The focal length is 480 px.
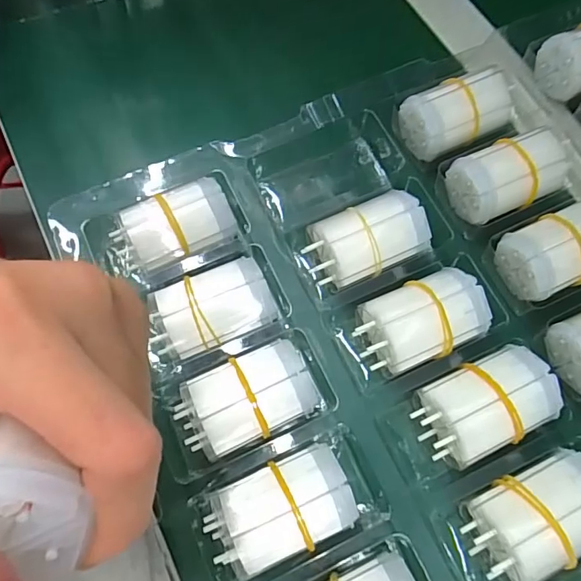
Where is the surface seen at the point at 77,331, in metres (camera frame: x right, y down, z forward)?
(-0.050, 0.009, 0.113)

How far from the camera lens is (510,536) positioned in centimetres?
20.5

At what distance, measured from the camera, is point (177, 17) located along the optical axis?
1.274 feet

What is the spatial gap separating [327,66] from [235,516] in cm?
35.5

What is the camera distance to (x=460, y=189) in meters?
0.279

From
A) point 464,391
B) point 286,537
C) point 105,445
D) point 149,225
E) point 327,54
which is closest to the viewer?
point 105,445

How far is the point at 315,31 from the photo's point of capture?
39.5cm

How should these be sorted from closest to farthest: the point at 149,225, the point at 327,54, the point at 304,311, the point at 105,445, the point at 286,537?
the point at 105,445 < the point at 286,537 < the point at 149,225 < the point at 304,311 < the point at 327,54

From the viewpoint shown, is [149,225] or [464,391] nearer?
[464,391]

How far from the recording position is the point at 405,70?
1.001 feet

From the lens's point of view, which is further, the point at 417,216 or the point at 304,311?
the point at 304,311

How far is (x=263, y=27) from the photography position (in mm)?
396

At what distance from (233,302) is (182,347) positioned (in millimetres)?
34

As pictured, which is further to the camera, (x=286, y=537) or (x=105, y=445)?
(x=286, y=537)

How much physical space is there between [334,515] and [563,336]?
0.143 metres

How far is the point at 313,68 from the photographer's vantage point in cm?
40.6

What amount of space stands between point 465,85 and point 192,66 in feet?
0.740

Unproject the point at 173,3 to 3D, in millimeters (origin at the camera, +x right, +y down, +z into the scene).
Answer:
(-93, -228, 384)

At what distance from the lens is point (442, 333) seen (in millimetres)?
238

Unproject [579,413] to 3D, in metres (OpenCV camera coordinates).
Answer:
(0.151, 0.064, 0.253)

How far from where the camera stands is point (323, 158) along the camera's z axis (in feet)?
1.035

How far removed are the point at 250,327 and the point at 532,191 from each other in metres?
0.174

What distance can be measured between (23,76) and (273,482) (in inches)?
13.45
